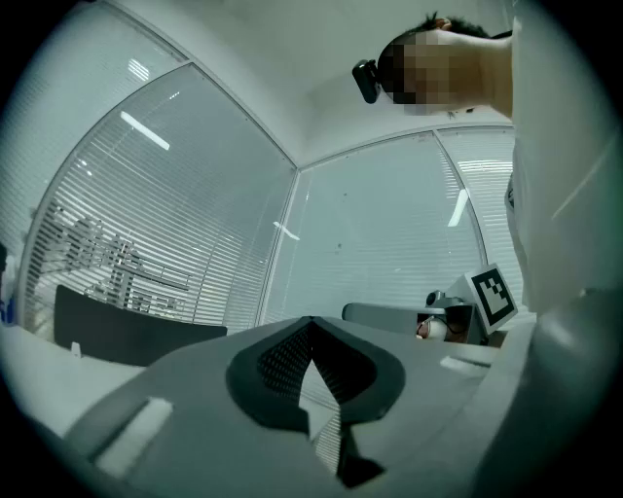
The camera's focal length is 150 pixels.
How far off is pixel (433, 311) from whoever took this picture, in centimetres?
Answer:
around 10.3 centimetres
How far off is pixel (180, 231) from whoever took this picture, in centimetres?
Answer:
around 53.8 centimetres
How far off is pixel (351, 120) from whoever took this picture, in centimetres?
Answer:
around 119.2 centimetres
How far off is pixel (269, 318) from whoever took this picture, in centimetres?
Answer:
around 83.0 centimetres
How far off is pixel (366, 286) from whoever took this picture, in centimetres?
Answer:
around 64.9 centimetres
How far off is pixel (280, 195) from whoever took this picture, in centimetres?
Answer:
around 110.0 centimetres
